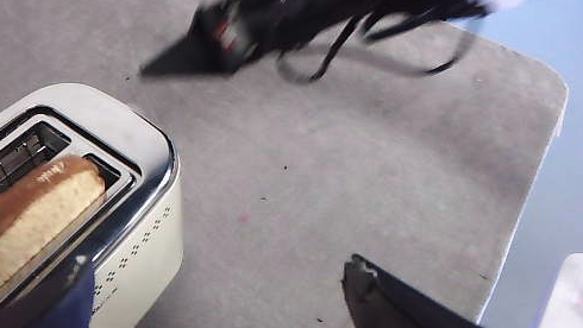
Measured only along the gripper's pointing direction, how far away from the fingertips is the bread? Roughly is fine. ~196 mm
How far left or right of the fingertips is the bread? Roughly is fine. left 123 mm
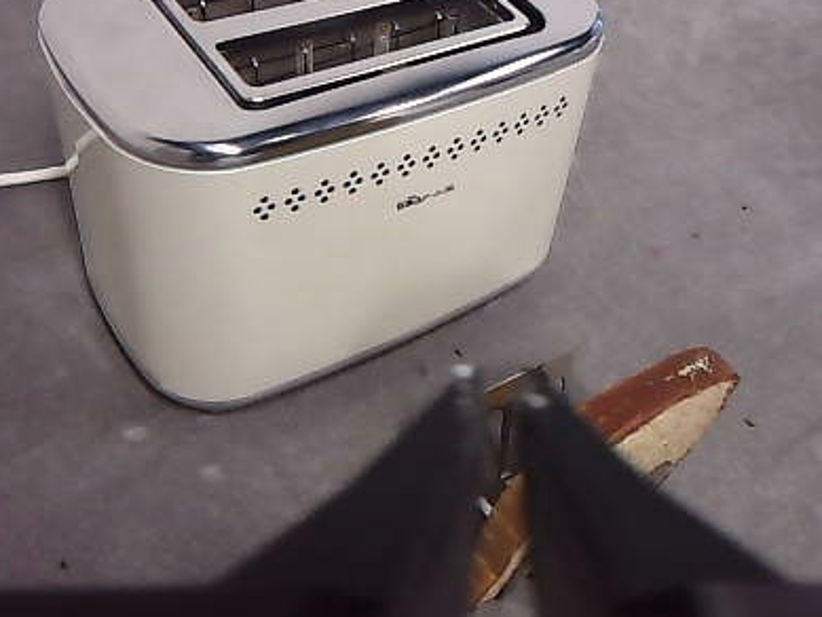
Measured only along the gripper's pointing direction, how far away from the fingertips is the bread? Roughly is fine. ~207 mm
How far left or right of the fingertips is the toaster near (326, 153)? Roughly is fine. left 70 mm
